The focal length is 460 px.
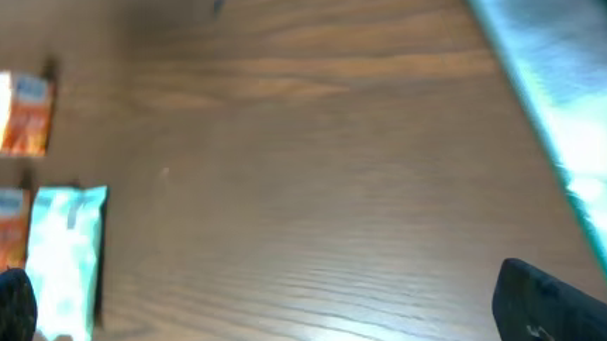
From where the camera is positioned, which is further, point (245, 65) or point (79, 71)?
point (79, 71)

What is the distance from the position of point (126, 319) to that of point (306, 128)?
225mm

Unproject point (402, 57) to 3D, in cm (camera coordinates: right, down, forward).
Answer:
(6.4, -7.5, 30.4)

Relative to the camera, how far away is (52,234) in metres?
0.392

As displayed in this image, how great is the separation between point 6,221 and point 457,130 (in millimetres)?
403

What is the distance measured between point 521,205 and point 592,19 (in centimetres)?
10.8

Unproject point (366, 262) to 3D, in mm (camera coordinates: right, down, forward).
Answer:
(40, 59, 307)

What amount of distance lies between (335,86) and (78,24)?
284 millimetres

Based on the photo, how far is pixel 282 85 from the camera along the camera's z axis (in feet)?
1.107

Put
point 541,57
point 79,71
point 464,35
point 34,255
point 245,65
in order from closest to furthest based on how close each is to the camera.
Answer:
point 541,57 < point 464,35 < point 245,65 < point 34,255 < point 79,71

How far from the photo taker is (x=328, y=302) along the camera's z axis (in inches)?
12.43

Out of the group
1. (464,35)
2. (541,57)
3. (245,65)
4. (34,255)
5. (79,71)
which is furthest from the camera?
(79,71)

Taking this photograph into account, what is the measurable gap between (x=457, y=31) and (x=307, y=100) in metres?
0.107

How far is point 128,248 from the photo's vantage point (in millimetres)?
385

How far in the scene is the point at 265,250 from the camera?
0.336 m

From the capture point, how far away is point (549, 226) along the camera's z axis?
0.884 feet

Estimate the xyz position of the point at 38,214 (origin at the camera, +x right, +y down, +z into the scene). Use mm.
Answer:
(-245, 42, 402)

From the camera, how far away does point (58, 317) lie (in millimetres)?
380

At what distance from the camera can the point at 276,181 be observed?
335 mm

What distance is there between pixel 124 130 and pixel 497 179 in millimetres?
299

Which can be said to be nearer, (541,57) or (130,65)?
(541,57)

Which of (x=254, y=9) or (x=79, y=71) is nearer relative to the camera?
(x=254, y=9)

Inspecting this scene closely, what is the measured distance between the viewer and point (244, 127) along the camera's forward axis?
0.348m
